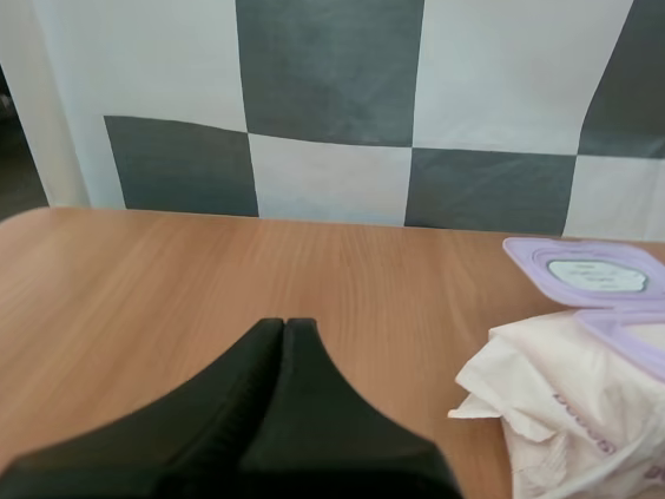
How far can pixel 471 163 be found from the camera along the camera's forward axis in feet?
1.49

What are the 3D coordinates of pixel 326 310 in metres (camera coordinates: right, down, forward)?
(-0.006, 0.055, 0.414)

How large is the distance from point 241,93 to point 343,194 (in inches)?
5.78

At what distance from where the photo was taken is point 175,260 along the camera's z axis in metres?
0.48

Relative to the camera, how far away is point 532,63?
1.281ft

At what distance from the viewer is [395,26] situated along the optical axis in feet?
1.29

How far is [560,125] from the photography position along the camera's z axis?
16.51 inches

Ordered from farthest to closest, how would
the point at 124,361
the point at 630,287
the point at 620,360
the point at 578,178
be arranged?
1. the point at 578,178
2. the point at 124,361
3. the point at 630,287
4. the point at 620,360

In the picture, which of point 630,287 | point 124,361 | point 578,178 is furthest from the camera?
point 578,178

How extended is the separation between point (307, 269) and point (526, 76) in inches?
10.66

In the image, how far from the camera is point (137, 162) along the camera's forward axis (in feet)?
1.68

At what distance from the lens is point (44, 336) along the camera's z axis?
0.38 m

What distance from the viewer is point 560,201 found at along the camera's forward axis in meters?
0.47

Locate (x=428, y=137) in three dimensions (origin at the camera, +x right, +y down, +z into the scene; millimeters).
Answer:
(94, -109, 444)

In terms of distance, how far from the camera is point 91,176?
531mm

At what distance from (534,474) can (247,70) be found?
0.39m

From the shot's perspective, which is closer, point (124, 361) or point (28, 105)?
point (124, 361)

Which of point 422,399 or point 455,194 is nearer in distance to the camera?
point 422,399

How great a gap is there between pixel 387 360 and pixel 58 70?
0.43 meters

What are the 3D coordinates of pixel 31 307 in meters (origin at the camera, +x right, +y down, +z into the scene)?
(-0.267, 0.051, 0.412)

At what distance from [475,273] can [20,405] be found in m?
0.39

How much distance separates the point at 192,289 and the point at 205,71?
0.21 m
